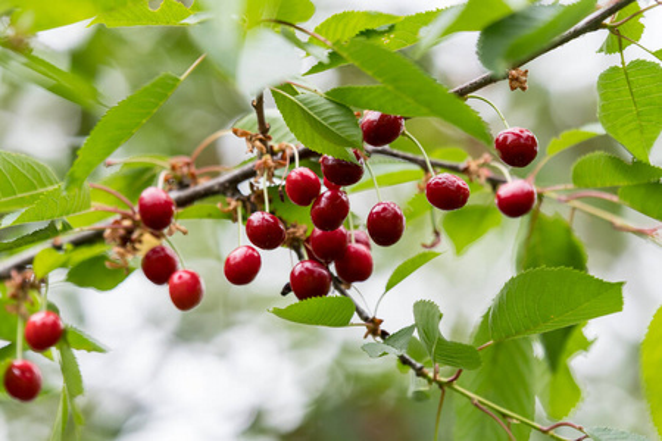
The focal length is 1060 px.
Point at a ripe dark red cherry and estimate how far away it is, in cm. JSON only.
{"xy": [447, 191], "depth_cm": 51.8}
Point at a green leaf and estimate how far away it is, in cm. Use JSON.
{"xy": [406, 88], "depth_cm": 40.2}
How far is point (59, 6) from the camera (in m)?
0.406
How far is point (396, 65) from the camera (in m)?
0.397
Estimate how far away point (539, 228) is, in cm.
66.6
